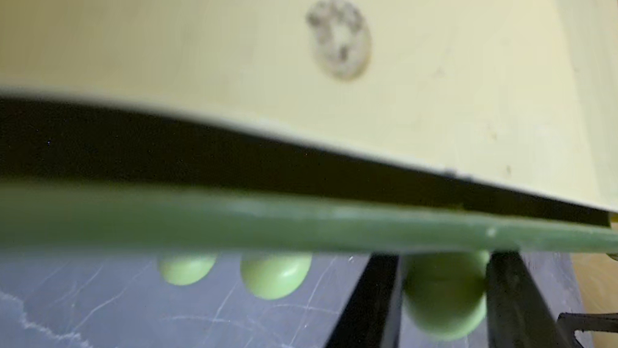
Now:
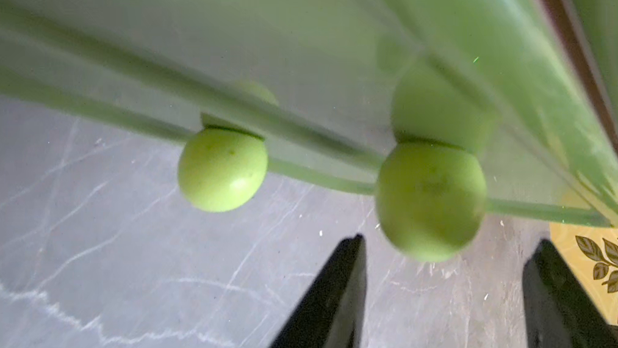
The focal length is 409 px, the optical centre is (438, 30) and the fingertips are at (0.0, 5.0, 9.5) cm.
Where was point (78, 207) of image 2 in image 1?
[95, 274]
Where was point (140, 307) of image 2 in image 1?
[146, 339]
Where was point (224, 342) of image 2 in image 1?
out of view
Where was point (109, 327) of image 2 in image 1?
out of view
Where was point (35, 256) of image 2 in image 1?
[70, 310]
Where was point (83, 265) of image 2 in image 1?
[103, 313]
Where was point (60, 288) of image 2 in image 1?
[88, 330]
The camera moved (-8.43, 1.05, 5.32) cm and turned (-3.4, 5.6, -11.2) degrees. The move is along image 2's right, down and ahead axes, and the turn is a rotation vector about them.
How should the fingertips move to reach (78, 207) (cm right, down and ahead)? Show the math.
In image 1: (95, 274)
Lens distortion: small
With the camera's turn undone = (95, 274) rotated by (3.4, -5.6, 11.2) degrees = (-10, 185)
Disparity in x = -10 - 78 = -88 px
Pixels from centre = -10 - 438 = -448 px
Depth = (focal length * move right - pixels from centre * move ahead) / disparity = (409 * (-8.43) - (-448) * 5.32) / (-88) = (-3447.87 - (-2383.36)) / (-88) = -1064.51 / (-88) = 12.1 cm
Right of the camera ≈ -10.7 cm
Down from the camera ≈ 5.0 cm
Offset = (right, down, depth) - fingertips = (-10.7, 5.0, 12.1) - (0.0, 5.0, 9.5) = (-10.7, 0.0, 2.6) cm
Between the fingers? no
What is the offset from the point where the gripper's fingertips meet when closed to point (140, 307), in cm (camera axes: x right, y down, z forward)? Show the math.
In image 1: (146, 339)
Lens distortion: small
With the camera's turn undone = (146, 339) rotated by (3.4, -5.6, 11.2) degrees = (38, 259)
Disparity in x = 38 - 140 = -102 px
Pixels from centre = 38 - 438 = -400 px
Depth = (focal length * move right - pixels from centre * move ahead) / disparity = (409 * (-8.43) - (-400) * 5.32) / (-102) = (-3447.87 - (-2128)) / (-102) = -1319.87 / (-102) = 12.9 cm
Right of the camera ≈ -9.4 cm
Down from the camera ≈ 8.2 cm
Offset = (right, down, depth) - fingertips = (-9.4, 8.2, 12.9) - (0.0, 5.0, 9.5) = (-9.4, 3.2, 3.4) cm
Between the fingers? no
